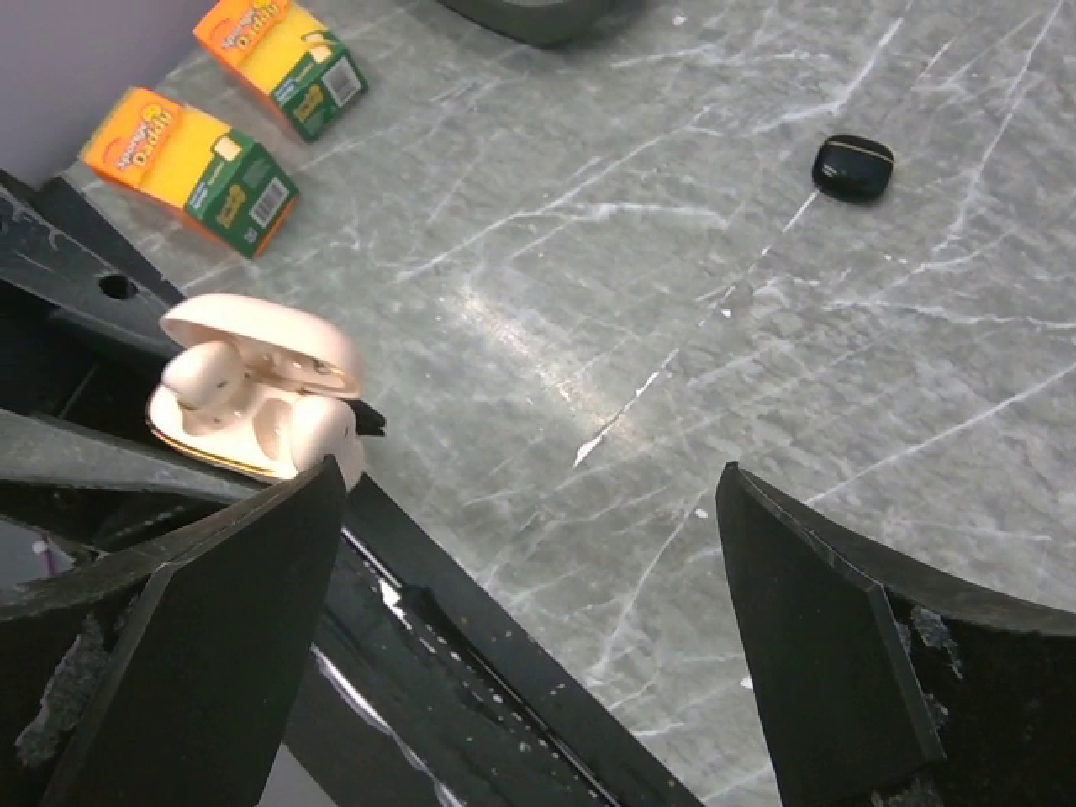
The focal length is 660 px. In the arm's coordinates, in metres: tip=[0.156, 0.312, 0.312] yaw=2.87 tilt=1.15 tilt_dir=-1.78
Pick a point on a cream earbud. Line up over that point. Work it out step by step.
Cream earbud: pixel (323, 421)
Where the gripper would land: (607, 550)
Error right in the image: about -0.045 m
Error up in the image: about 0.013 m
Image right, in the arm's axes = (cos(yaw), sin(yaw)) = (cos(2.87), sin(2.87)) = (-0.963, 0.268)
Image up, in the arm's axes = (-sin(yaw), cos(yaw)) = (-0.268, -0.963)
Move = error right * image right + error up * image up = -0.045 * (-0.963, 0.268) + 0.013 * (-0.268, -0.963) = (0.040, -0.025) m
Target = tip + move = (0.156, 0.312) + (0.040, -0.025) = (0.196, 0.287) m
Length of the move = sqrt(0.040^2 + (-0.025)^2) = 0.047 m
Lined up to begin with (within 0.02 m)? 0.047 >= 0.02, so no
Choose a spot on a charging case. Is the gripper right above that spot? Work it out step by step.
Charging case: pixel (296, 353)
Where the gripper would land: (607, 550)
Error right in the image: about -0.054 m
Error up in the image: about 0.031 m
Image right, in the arm's axes = (cos(yaw), sin(yaw)) = (cos(2.87), sin(2.87)) = (-0.963, 0.268)
Image up, in the arm's axes = (-sin(yaw), cos(yaw)) = (-0.268, -0.963)
Move = error right * image right + error up * image up = -0.054 * (-0.963, 0.268) + 0.031 * (-0.268, -0.963) = (0.044, -0.044) m
Target = tip + move = (0.156, 0.312) + (0.044, -0.044) = (0.200, 0.268) m
Length of the move = sqrt(0.044^2 + (-0.044)^2) = 0.062 m
Lined up (within 0.02 m)? 0.062 >= 0.02, so no
